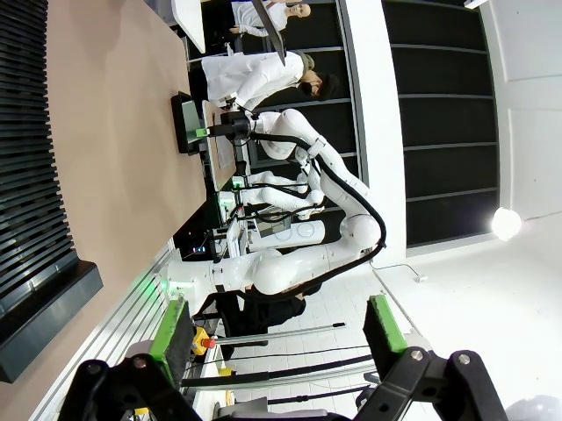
the point at 10,217/the point at 197,172 closer to camera: The point at 10,217
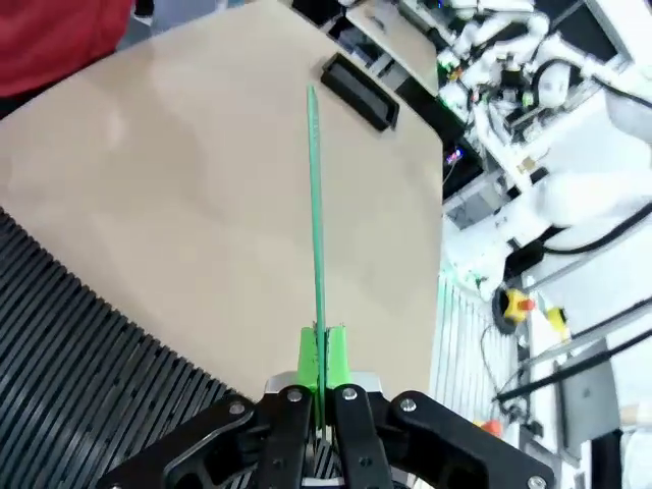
the point at 415,193/the point at 415,99 closer to camera: The point at 415,193
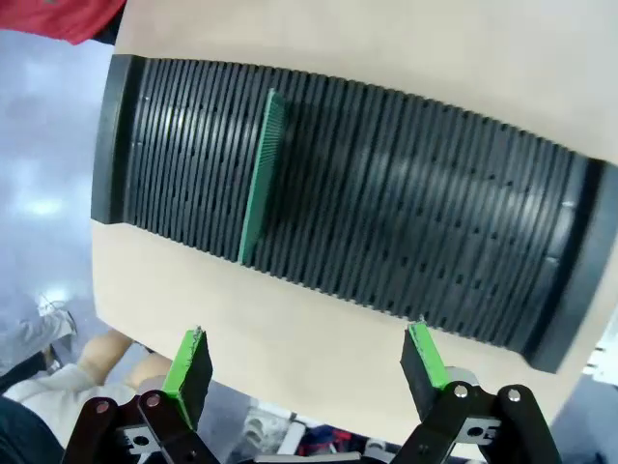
the point at 259,122/the point at 127,197 closer to camera: The point at 259,122
